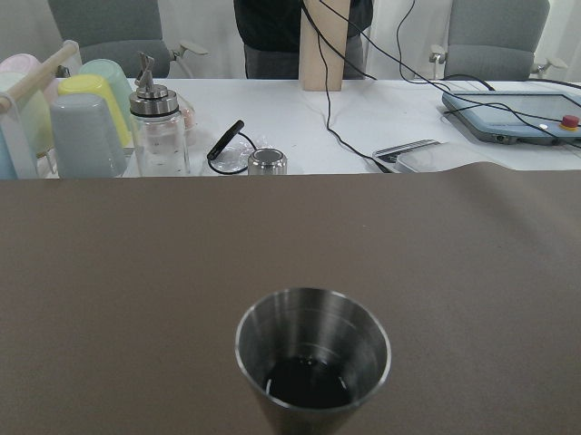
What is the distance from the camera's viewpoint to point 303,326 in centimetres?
15.2

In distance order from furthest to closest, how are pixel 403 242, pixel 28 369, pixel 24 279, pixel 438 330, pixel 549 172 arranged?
pixel 549 172 → pixel 403 242 → pixel 24 279 → pixel 438 330 → pixel 28 369

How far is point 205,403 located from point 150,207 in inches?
8.34

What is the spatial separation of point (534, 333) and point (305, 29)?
85.1 centimetres

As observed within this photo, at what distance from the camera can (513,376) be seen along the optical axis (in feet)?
0.855

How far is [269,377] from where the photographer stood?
14.9 cm

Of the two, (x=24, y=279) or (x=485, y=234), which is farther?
(x=485, y=234)

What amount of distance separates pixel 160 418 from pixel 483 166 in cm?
41.1

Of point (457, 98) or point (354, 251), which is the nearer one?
point (354, 251)

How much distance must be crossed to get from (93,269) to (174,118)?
0.212 m

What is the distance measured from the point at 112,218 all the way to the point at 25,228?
0.070 metres

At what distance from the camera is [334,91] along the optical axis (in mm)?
1022

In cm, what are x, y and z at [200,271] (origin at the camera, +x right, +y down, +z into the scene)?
(-7.0, 4.0, 32.7)

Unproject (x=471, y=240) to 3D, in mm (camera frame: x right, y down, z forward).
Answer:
(161, 18, 376)

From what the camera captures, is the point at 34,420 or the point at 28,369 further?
the point at 28,369

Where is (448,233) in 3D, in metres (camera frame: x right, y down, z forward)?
(0.143, 0.012, 0.383)

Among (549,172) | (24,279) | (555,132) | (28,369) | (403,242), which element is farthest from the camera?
(555,132)

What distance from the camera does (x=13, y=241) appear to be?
1.136 ft

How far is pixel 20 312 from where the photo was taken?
28.5 cm

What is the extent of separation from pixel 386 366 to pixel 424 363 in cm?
15.9

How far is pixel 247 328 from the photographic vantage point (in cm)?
13.7

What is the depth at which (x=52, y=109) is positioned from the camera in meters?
0.440

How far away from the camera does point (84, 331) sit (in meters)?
0.275
